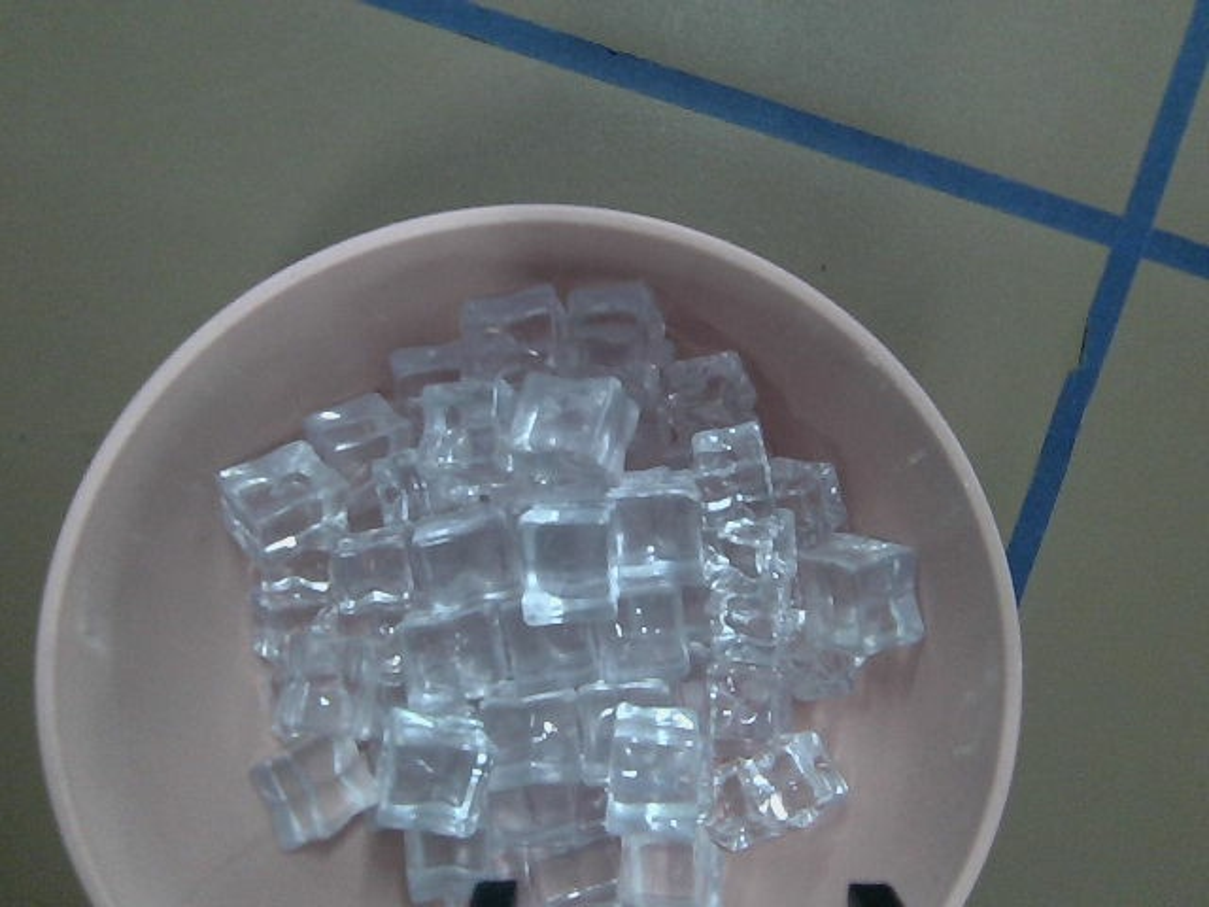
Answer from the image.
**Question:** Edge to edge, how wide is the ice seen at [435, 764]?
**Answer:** around 29 millimeters

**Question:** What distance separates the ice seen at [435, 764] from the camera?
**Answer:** around 220 millimeters

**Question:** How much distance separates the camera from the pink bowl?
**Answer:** around 206 millimeters

